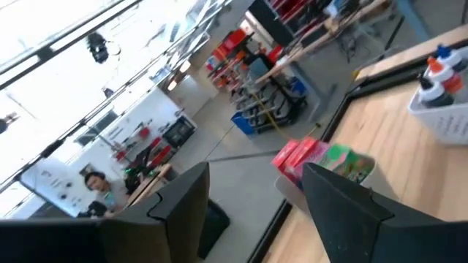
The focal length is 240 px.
Would you say the small bottle at (434, 98) is less than 30 inches from the gripper's fingertips? Write 1 for yes and 0 for no.
Answer:
1
